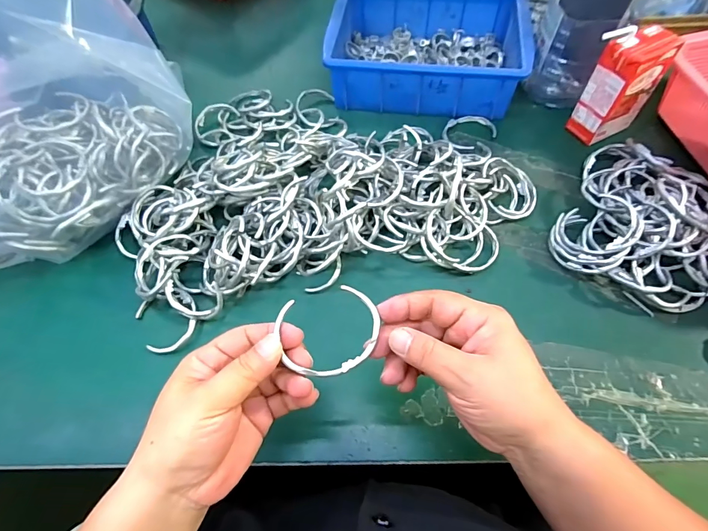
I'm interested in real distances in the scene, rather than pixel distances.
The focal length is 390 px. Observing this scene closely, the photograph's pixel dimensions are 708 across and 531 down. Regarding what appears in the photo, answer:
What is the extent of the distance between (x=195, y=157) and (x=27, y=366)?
0.909ft

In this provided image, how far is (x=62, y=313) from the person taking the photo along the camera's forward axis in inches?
15.43

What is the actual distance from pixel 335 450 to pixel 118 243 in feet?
0.99

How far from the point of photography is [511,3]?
1.690 feet

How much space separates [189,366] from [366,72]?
38.4 centimetres

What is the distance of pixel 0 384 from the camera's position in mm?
354

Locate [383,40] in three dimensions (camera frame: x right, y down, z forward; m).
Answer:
(0.043, -0.329, 0.569)

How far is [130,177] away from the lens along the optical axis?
0.41 m

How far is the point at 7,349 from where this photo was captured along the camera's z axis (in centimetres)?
37.2

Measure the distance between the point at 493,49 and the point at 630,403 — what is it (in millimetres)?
461

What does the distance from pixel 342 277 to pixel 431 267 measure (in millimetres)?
90

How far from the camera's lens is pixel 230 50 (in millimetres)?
600

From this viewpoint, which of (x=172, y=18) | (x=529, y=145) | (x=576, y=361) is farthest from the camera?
(x=172, y=18)

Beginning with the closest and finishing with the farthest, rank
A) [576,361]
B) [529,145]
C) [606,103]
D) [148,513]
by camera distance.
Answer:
[148,513], [576,361], [606,103], [529,145]

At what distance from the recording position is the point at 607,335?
35.0 centimetres

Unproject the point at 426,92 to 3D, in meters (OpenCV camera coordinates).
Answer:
(0.088, -0.210, 0.472)

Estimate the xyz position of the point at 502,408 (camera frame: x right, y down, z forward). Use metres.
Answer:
(0.080, 0.077, 0.210)

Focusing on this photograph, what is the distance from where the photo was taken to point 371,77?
1.526 ft

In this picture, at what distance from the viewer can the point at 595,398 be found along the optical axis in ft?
1.07

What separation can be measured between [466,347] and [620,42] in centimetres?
37.1

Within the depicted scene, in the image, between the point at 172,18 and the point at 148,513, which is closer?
the point at 148,513

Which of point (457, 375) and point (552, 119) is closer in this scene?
point (457, 375)
